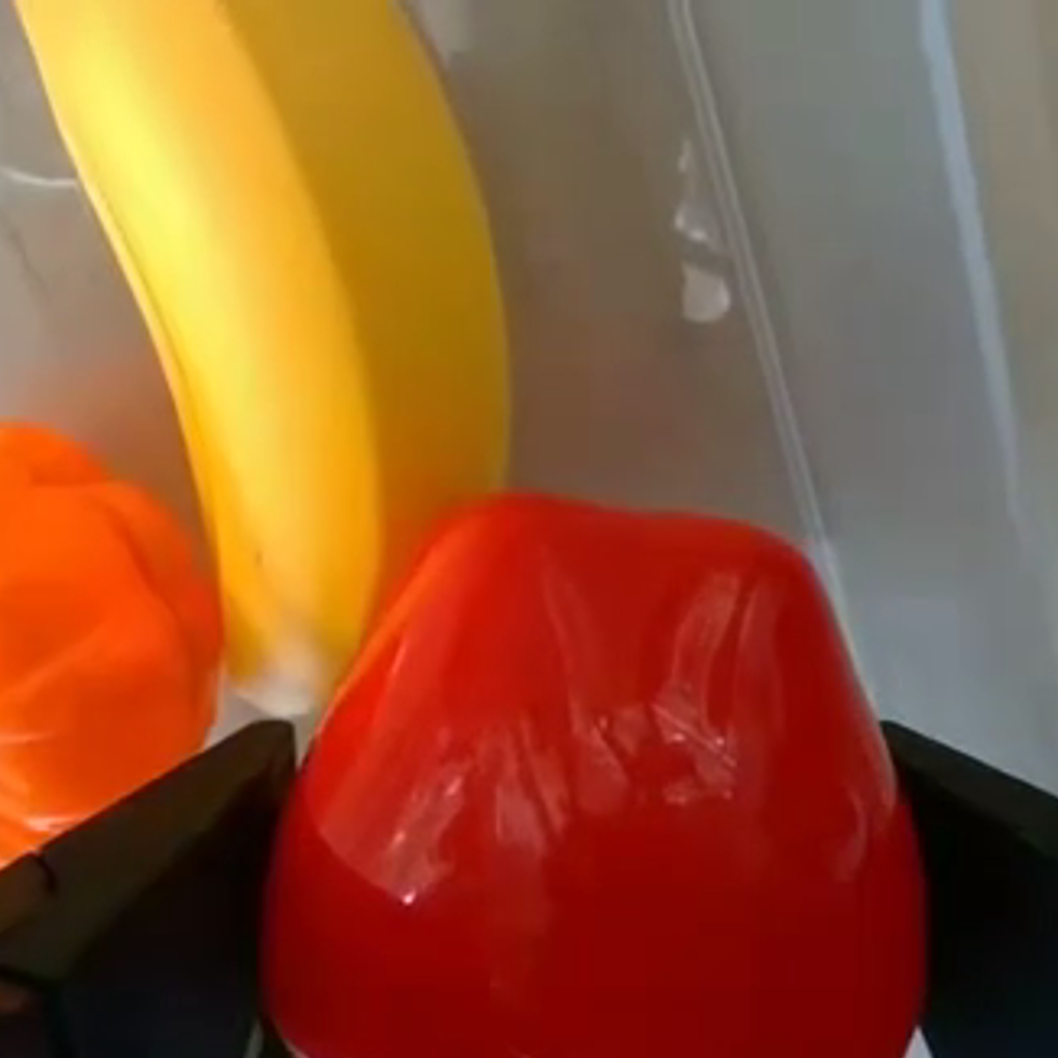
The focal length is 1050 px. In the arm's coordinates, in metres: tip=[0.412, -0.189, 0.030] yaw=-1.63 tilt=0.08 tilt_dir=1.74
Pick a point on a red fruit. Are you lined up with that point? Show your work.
Red fruit: at (595, 910)
Spot straight below the gripper: (596, 777)
Offset right in the picture ≈ -0.001 m
Offset up in the picture ≈ 0.010 m (measured in the arm's xy plane; from this camera angle, the point appears below the landing spot)
Picture right, in the arm's axes = (cos(yaw), sin(yaw)) = (cos(-1.63), sin(-1.63)) = (-0.059, -0.998)
Picture up, in the arm's axes = (-sin(yaw), cos(yaw)) = (0.998, -0.059)
Move = offset right · picture right + offset up · picture up = -0.001 · (-0.059, -0.998) + 0.010 · (0.998, -0.059) = (0.010, 0.000) m
Target = tip + move = (0.412, -0.189) + (0.010, 0.000) = (0.422, -0.189) m
Length of the move = √(0.010² + 0.000²) = 0.010 m
Lined up (within 0.02 m)? 0.010 < 0.02, so yes
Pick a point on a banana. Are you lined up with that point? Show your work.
Banana: at (254, 118)
Spot straight below the gripper: (596, 777)
Offset right in the picture ≈ -0.028 m
Offset up in the picture ≈ 0.062 m
Picture right, in the arm's axes = (cos(yaw), sin(yaw)) = (cos(-1.63), sin(-1.63)) = (-0.059, -0.998)
Picture up, in the arm's axes = (-sin(yaw), cos(yaw)) = (0.998, -0.059)
Move = offset right · picture right + offset up · picture up = -0.028 · (-0.059, -0.998) + 0.062 · (0.998, -0.059) = (0.064, 0.024) m
Target = tip + move = (0.412, -0.189) + (0.064, 0.024) = (0.476, -0.165) m
Length of the move = √(0.064² + 0.024²) = 0.068 m
Lined up (within 0.02 m)? 0.068 ≥ 0.02, so no
